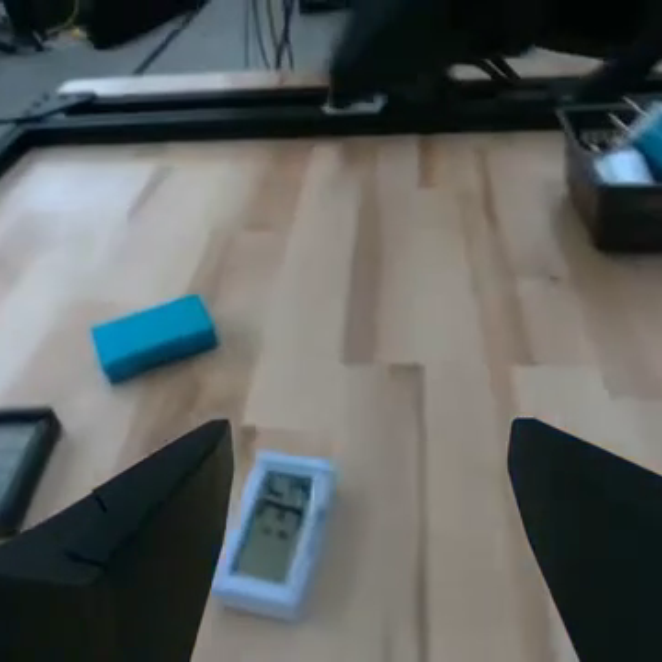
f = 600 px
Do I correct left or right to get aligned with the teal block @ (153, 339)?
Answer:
left
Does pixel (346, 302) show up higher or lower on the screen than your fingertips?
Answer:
higher
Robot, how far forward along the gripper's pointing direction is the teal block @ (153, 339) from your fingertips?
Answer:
19.9cm
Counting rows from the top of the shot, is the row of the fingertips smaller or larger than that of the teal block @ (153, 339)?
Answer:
larger
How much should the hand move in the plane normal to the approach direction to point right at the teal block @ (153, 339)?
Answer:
9.9cm to the left, 5.3cm down
